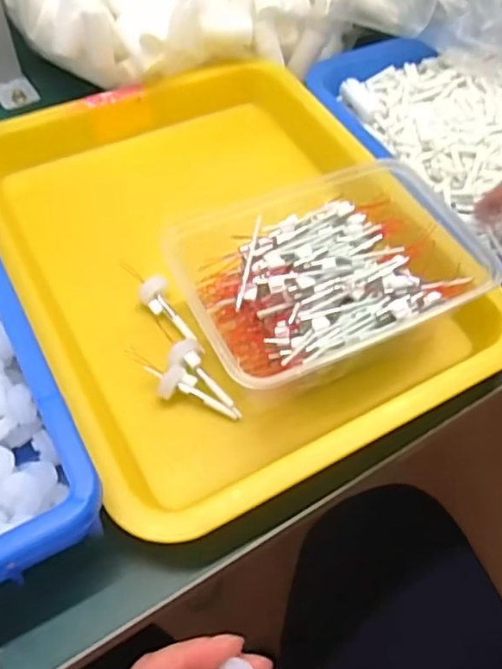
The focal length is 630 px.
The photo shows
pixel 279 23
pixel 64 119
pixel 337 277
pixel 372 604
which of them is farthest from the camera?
pixel 372 604

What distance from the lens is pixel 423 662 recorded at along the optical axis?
1.784ft

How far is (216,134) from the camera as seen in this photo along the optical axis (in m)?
0.484

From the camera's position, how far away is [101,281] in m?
0.421

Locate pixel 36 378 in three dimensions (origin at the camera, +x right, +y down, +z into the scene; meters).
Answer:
(-0.102, 0.021, 0.304)

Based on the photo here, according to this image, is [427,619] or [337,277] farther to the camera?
[427,619]

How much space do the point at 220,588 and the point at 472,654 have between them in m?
0.482

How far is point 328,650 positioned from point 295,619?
0.137ft

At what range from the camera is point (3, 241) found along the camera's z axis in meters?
0.377

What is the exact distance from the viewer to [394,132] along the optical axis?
0.484m

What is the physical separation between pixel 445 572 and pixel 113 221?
42.7 centimetres

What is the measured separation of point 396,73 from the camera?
0.530 meters

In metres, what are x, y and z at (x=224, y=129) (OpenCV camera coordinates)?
(-0.019, -0.159, 0.483)

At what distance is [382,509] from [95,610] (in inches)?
14.57

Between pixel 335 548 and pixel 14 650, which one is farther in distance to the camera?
pixel 335 548

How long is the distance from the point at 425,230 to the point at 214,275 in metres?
0.139

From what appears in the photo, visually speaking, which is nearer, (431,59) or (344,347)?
(344,347)

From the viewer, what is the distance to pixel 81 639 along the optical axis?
30.2 cm

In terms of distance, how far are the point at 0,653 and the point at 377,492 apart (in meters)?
0.407

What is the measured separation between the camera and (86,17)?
1.466 feet

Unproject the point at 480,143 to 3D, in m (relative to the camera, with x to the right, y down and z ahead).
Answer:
(0.179, -0.149, 0.478)

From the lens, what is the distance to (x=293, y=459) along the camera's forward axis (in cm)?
32.1

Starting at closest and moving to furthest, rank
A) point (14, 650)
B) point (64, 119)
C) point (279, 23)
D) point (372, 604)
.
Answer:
point (14, 650), point (64, 119), point (279, 23), point (372, 604)
